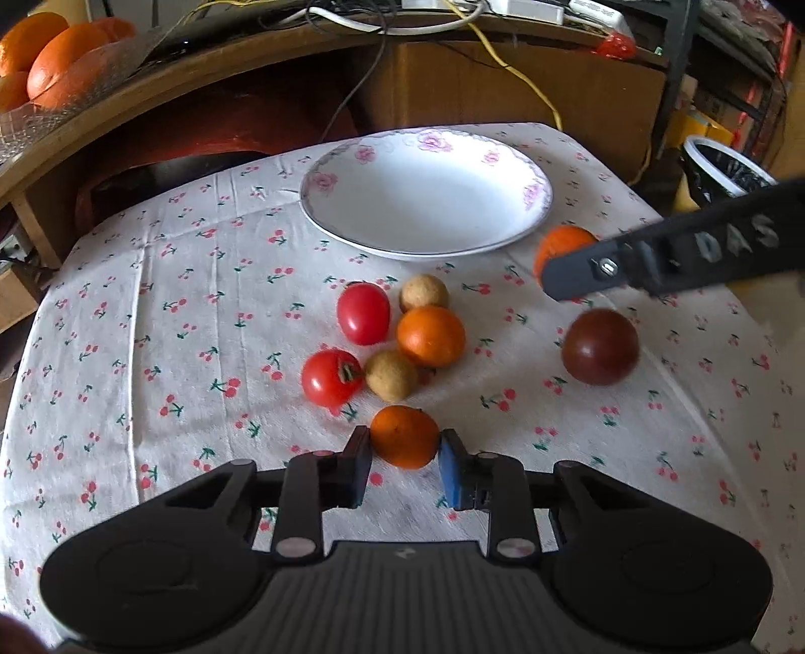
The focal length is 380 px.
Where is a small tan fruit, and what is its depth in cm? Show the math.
Position in the image: (390, 373)
Edges: (371, 356), (409, 394)
Apparent size = √((409 - 371)² + (394 - 356)²) = 54 px
Actual size ≈ 2.6 cm
Depth = focal length × actual size / apparent size = 380 × 2.6 / 54 = 18.3 cm
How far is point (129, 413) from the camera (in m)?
0.174
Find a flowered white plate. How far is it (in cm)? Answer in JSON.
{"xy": [434, 191], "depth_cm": 28.7}
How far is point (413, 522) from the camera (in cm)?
15.0
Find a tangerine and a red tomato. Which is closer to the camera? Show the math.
Tangerine: pixel (403, 434), depth ≈ 14.5 cm
Red tomato: pixel (365, 307), depth ≈ 19.3 cm
Comparison: 14.5 < 19.3
Closer: tangerine
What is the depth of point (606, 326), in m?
0.165
